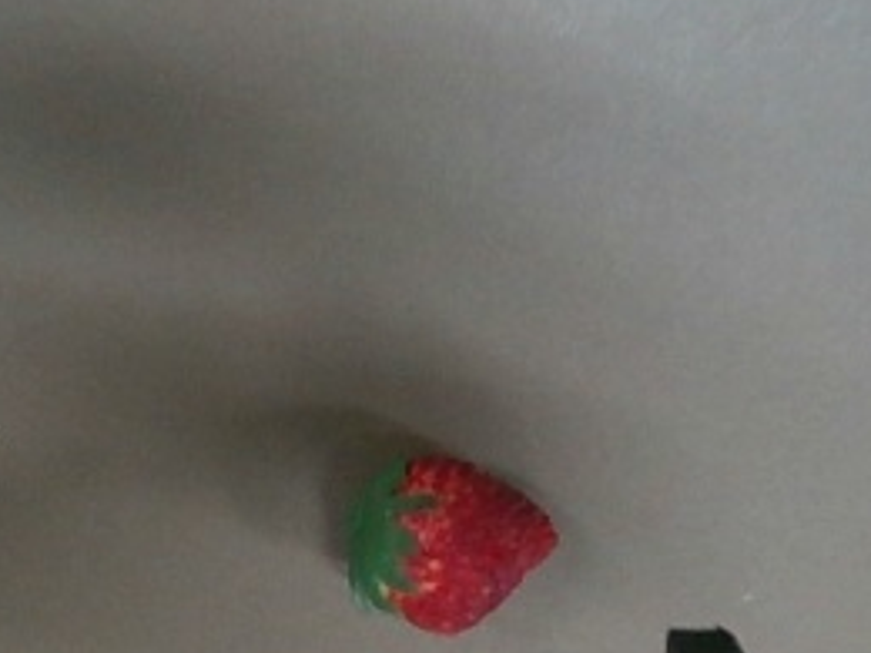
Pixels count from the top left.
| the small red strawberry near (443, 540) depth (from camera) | 22.8 centimetres |
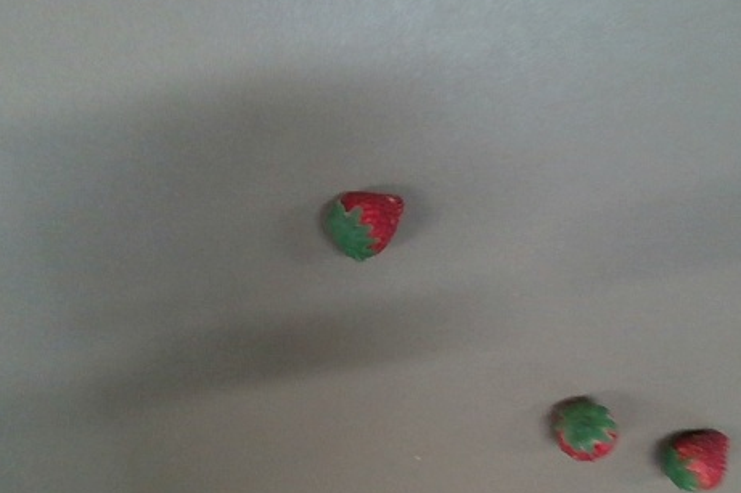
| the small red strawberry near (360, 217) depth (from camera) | 28.6 centimetres |
